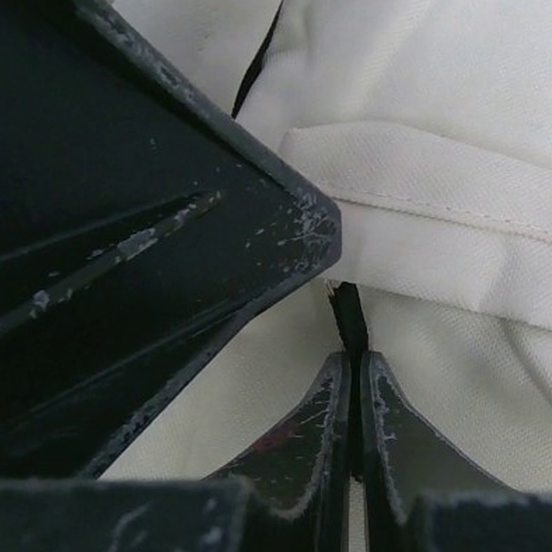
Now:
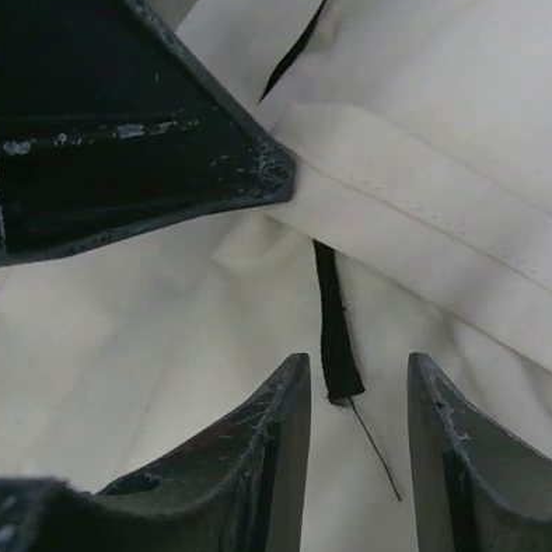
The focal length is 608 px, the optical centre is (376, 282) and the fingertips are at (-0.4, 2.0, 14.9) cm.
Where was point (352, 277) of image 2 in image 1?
[390, 312]
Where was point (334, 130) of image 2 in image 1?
[359, 155]
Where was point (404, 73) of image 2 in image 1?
[411, 63]
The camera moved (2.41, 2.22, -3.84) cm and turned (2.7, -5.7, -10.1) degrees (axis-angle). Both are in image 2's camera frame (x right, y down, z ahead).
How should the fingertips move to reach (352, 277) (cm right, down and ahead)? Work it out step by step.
Match in image 1: (390, 312)
Lens distortion: small
Corrected for the turn = (390, 312) rotated by (-2.7, 5.7, 10.1) degrees = (443, 348)
Parallax in x = 443 - 352 = 91 px
Pixels from centre = 443 - 376 = 67 px
Depth = (focal length × move right - pixels from centre × move ahead) / parallax = (608 × 2.41 - 67 × (-3.84)) / 91 = (1465.28 - (-257.28)) / 91 = 1722.56 / 91 = 18.9 cm
Right of the camera = (x - centre x) × depth / focal length = (352 - 376) × 18.9 / 608 = -0.7 cm
Down from the camera = (y - centre y) × depth / focal length = (277 - 282) × 18.9 / 608 = -0.2 cm
From the fingertips = (right, down, depth) - fingertips = (-0.7, -0.2, 18.9) - (-0.4, 2.0, 14.9) = (-0.3, -2.2, 4.0) cm
Between the fingers? no
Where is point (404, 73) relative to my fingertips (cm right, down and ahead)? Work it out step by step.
Match in image 1: (411, 63)
Lens distortion: small
Corrected for the turn = (411, 63) rotated by (-2.7, 5.7, 10.1) degrees = (506, 107)
Parallax in x = 506 - 404 = 102 px
Pixels from centre = 506 - 376 = 130 px
Depth = (focal length × move right - pixels from centre × move ahead) / parallax = (608 × 2.41 - 130 × (-3.84)) / 102 = (1465.28 - (-499.2)) / 102 = 1964.48 / 102 = 19.3 cm
Right of the camera = (x - centre x) × depth / focal length = (404 - 376) × 19.3 / 608 = 0.9 cm
Down from the camera = (y - centre y) × depth / focal length = (73 - 282) × 19.3 / 608 = -6.6 cm
From the fingertips = (right, down, depth) - fingertips = (0.9, -6.6, 19.3) - (-0.4, 2.0, 14.9) = (1.3, -8.6, 4.4) cm
Between the fingers? no
